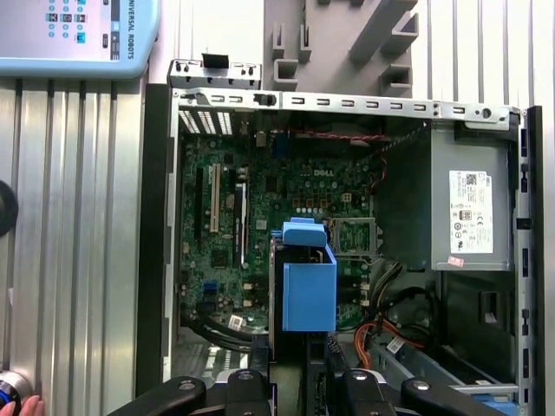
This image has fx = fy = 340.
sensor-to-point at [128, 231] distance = 0.443 meters
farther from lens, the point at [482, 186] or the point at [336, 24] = the point at [336, 24]
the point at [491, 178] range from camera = 0.324 meters
